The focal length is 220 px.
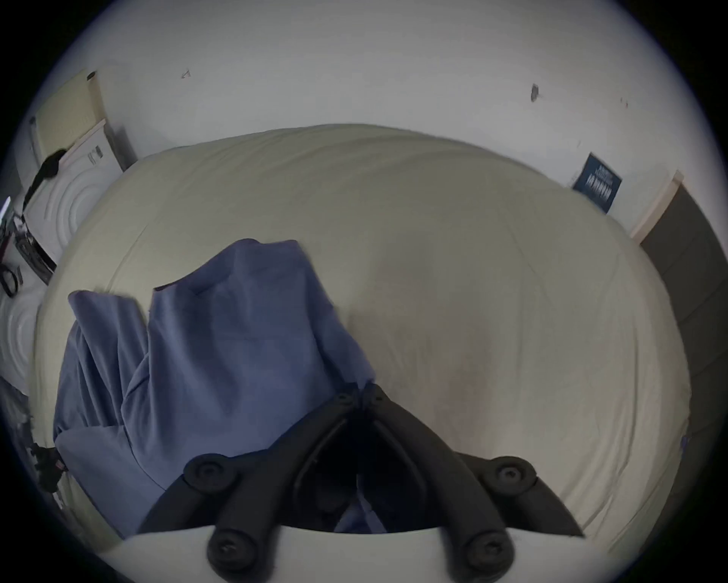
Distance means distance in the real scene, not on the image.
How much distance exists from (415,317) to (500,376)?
0.078m

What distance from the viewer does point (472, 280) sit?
0.168m

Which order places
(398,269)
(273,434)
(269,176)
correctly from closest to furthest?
1. (273,434)
2. (398,269)
3. (269,176)

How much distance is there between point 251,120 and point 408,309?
68.5cm

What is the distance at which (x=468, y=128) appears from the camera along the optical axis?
0.374 m

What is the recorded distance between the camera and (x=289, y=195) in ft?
0.744

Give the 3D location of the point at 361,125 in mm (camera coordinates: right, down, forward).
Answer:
(-5, -360, 378)

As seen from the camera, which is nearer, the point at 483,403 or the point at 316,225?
the point at 483,403

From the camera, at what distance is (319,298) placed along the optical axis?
5.99 inches

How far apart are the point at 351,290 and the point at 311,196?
0.441ft

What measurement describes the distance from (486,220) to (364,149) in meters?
0.218

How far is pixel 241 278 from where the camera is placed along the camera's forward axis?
15.4 cm

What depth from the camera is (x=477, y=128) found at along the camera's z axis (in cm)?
36.7

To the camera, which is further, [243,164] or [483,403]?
[243,164]

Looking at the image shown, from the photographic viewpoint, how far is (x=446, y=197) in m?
0.229

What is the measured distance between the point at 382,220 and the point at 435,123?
15.90 inches

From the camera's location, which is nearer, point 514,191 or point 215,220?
point 215,220

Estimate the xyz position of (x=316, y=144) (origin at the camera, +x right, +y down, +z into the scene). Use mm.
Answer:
(-82, -257, 313)

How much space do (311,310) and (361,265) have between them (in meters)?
0.056

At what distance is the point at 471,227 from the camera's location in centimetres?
20.4

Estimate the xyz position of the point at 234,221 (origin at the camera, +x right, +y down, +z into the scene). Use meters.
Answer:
(-0.145, -0.079, 0.205)

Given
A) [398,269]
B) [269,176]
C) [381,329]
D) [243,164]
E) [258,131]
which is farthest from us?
[258,131]

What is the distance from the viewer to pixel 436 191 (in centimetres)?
23.6
